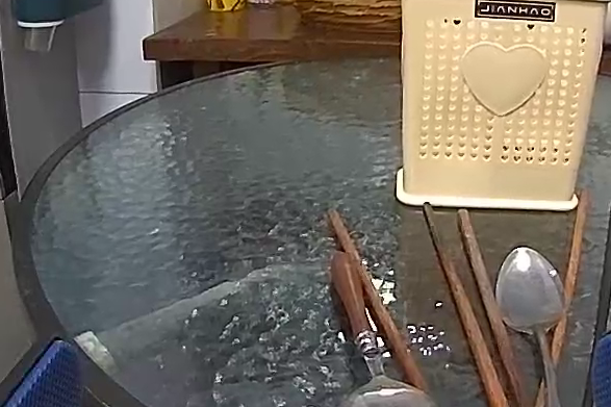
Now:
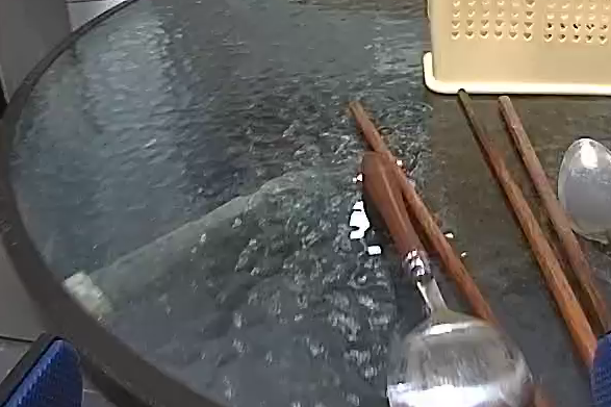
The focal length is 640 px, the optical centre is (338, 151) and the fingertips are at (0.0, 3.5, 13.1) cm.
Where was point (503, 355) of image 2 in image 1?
out of view
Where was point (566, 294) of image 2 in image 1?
[491, 374]
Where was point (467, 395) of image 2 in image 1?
out of view
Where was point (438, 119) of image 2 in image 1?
[404, 227]
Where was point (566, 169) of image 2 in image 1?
[504, 272]
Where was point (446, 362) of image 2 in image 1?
out of view
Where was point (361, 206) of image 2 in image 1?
[328, 295]
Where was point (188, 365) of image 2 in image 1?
out of view
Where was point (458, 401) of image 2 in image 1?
out of view
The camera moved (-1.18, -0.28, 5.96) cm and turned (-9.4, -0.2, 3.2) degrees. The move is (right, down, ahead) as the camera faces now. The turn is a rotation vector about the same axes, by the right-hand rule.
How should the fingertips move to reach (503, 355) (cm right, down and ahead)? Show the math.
In image 1: out of view, so can't triangulate
Depth ≈ 19.7 cm
Right of the camera ≈ 5.4 cm
Down from the camera ≈ 6.7 cm
From the fingertips = (right, down, depth) - fingertips = (5.4, 6.7, 19.7) - (0.0, 3.5, 13.1) = (5.4, 3.2, 6.6) cm
Between the fingers? no
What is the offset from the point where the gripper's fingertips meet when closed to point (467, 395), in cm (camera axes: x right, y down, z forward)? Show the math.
In image 1: out of view, so can't triangulate
Depth ≈ 18.6 cm
Right of the camera ≈ 4.0 cm
Down from the camera ≈ 7.6 cm
From the fingertips = (right, down, depth) - fingertips = (4.0, 7.6, 18.6) - (0.0, 3.5, 13.1) = (4.0, 4.1, 5.5) cm
Between the fingers? no
